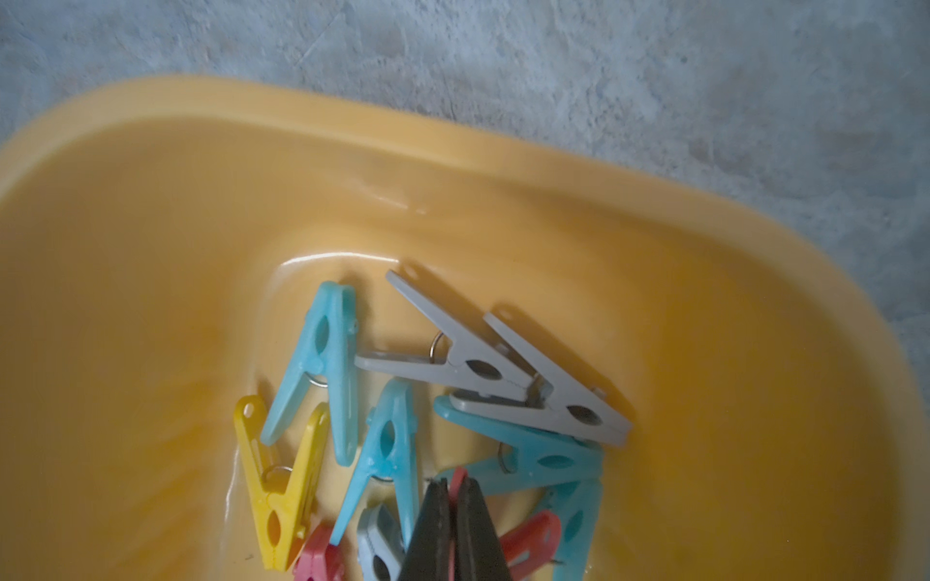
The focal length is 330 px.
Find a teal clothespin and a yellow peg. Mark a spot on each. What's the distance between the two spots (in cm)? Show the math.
Teal clothespin: at (547, 458), depth ≈ 10.5 cm
Yellow peg: at (282, 489), depth ≈ 11.0 cm
Gap across the image ≈ 8.9 cm
Depth gap = 11.0 − 10.5 = 0.5 cm
Distance = √(gap across the image² + depth gap²) = √(8.9² + 0.5²) = 8.9 cm
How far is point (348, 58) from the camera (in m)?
0.11
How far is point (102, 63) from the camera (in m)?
0.12
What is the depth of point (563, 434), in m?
0.10
